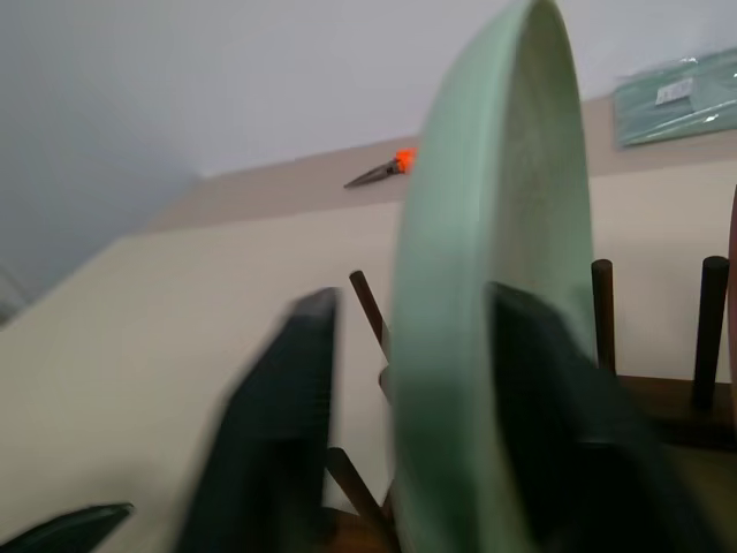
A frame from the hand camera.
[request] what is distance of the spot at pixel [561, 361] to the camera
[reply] 69 mm
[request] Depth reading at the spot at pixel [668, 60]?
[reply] 475 mm
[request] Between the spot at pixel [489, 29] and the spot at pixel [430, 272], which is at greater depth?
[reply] the spot at pixel [489, 29]
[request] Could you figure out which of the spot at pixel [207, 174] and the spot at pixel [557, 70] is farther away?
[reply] the spot at pixel [207, 174]
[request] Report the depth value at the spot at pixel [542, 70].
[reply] 149 mm
